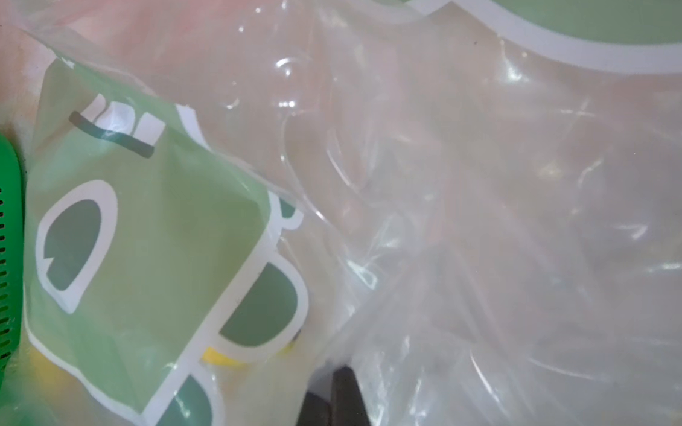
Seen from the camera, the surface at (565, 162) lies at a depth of 0.107 metres.
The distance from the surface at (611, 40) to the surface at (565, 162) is 0.029 metres.
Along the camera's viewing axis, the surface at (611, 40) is 0.098 metres out.
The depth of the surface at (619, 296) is 0.107 metres.
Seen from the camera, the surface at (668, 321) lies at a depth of 0.103 metres.
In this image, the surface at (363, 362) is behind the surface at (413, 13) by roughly 0.025 metres.
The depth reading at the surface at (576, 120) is 0.104 metres.
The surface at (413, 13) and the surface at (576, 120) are 0.052 metres apart.
